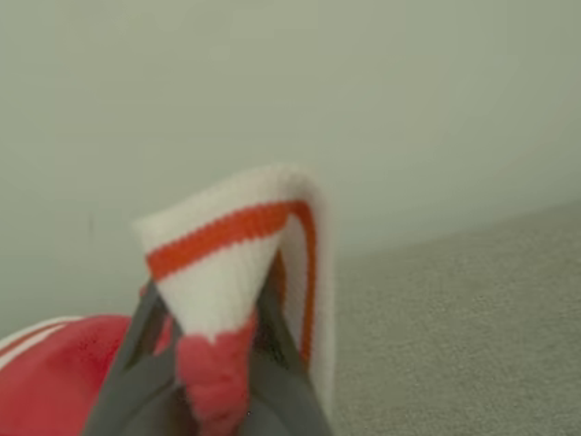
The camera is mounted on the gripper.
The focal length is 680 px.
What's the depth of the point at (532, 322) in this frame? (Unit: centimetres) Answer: 31.7 centimetres
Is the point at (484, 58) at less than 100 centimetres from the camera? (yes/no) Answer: Yes
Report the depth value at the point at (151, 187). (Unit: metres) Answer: 0.513 metres
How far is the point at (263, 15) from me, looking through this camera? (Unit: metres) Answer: 0.472 metres
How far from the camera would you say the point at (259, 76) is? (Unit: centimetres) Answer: 48.8 centimetres
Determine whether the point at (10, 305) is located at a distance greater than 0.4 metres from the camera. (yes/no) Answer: Yes
